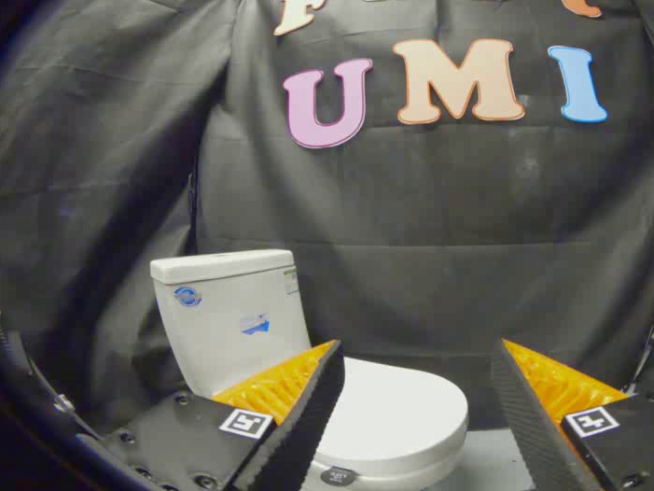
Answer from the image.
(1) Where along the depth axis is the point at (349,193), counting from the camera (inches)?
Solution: 34.5 inches
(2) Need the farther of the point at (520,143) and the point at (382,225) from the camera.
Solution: The point at (382,225)
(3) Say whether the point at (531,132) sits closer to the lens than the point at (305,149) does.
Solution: Yes
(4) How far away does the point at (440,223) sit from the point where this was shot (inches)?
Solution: 30.7 inches
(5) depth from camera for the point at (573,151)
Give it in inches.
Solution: 22.9 inches
